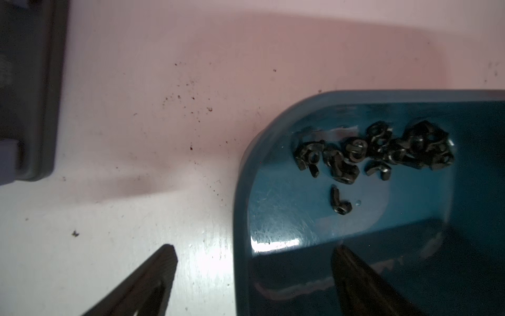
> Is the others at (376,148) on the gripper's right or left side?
right
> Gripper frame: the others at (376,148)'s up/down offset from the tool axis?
up: 2.4 centimetres
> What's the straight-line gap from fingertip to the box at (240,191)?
4.1 centimetres
